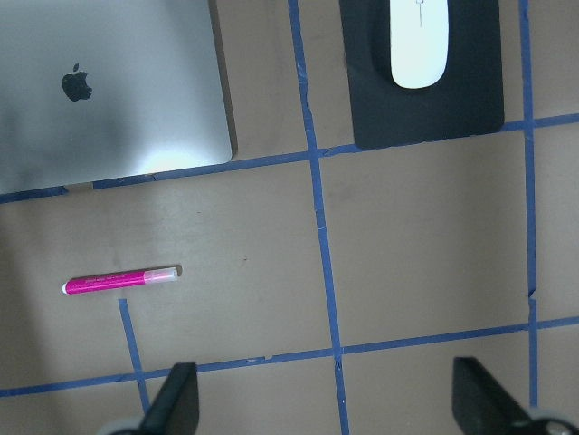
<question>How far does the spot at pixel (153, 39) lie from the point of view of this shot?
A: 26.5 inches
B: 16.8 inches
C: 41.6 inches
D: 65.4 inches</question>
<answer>B</answer>
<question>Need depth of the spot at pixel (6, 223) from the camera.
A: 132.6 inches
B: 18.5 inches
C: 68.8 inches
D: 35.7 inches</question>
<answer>B</answer>
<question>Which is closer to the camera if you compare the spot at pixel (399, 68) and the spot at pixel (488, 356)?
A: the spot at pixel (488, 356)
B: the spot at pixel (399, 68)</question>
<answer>B</answer>
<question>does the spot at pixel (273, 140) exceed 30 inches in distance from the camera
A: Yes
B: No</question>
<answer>B</answer>
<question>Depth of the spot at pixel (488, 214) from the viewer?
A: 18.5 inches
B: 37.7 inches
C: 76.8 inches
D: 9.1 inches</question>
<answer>A</answer>
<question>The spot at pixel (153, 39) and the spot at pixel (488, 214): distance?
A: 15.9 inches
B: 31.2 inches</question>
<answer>A</answer>
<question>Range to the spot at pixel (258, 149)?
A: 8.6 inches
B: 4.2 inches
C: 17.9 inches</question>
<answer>C</answer>
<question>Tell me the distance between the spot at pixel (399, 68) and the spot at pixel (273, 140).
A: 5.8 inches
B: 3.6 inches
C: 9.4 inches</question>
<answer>A</answer>
